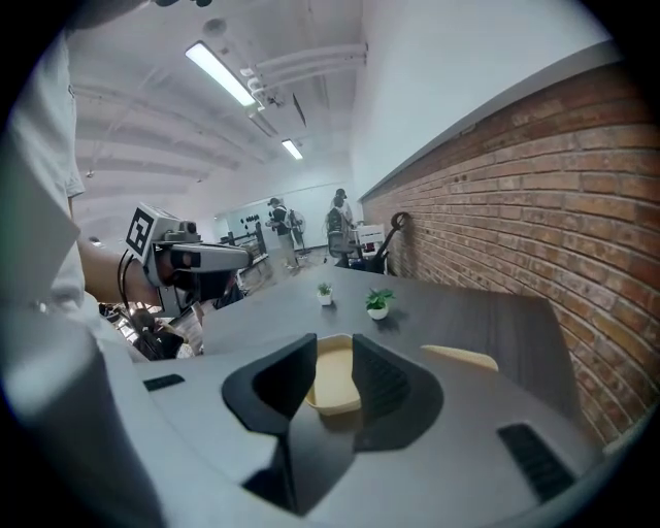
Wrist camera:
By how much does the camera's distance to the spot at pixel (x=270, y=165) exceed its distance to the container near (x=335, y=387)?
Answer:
4280 millimetres.
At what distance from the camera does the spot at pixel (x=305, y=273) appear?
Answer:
995 millimetres.
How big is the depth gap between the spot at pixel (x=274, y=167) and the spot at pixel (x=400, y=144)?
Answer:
3547 millimetres.
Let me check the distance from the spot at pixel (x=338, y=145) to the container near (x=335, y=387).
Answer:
5297 millimetres.
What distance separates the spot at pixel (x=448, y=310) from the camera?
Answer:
410 millimetres.
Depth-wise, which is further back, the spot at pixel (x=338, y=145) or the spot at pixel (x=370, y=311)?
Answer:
The spot at pixel (x=338, y=145).
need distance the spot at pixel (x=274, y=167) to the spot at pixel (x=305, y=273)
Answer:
5131 millimetres.
